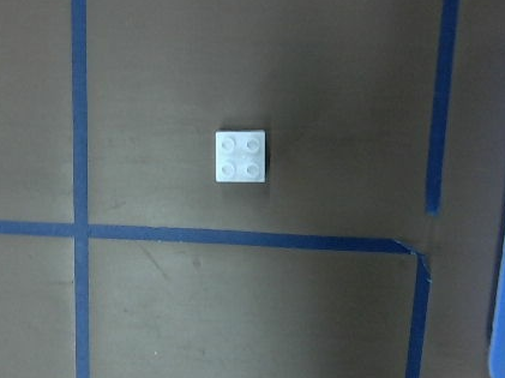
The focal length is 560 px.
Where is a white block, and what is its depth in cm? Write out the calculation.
Location: (239, 148)
Opposite edges: (240, 131), (240, 181)
Apparent size = 181 - 131 = 50 px
Real size ≈ 3.2 cm
Distance = focal length · real size / apparent size = 560 · 3.2 / 50 = 35.8 cm
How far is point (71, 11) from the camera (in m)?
0.366
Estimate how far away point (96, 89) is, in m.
0.375
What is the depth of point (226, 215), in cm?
38.7
